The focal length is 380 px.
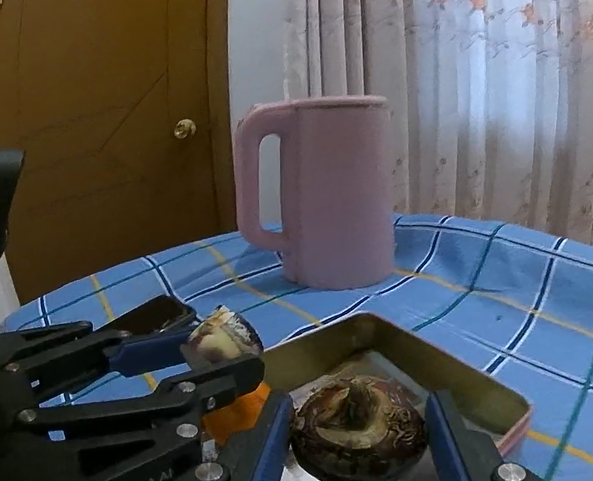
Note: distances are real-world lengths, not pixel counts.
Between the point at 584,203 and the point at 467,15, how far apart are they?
77.2 cm

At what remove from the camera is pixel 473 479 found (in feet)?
0.200

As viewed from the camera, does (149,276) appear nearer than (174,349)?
No

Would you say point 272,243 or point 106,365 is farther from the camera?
point 272,243

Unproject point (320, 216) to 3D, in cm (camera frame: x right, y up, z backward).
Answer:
(2.6, 2.6, -40.9)

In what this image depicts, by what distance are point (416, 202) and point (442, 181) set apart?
105mm

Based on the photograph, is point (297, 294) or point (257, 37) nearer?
point (297, 294)

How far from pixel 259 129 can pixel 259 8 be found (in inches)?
29.92

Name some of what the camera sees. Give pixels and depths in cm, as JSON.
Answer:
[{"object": "brown fruit", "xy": [359, 432], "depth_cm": 9.6}]

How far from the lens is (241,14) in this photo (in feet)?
3.106

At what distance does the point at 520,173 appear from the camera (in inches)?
42.26

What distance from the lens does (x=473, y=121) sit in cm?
103.2

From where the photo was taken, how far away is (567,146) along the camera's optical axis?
3.489 ft

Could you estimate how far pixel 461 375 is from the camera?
0.203 m

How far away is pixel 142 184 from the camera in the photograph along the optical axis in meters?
1.020

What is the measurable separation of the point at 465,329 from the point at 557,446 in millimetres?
153

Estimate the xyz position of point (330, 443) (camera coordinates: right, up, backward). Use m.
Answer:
(0.008, -0.057, -0.096)

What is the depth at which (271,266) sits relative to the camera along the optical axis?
49.8 centimetres
